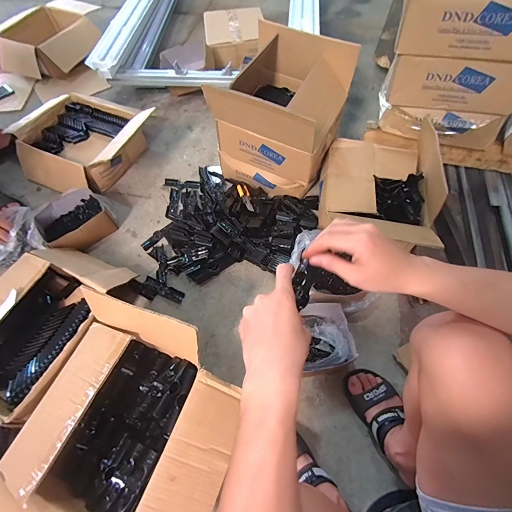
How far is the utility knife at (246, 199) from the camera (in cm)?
97.4
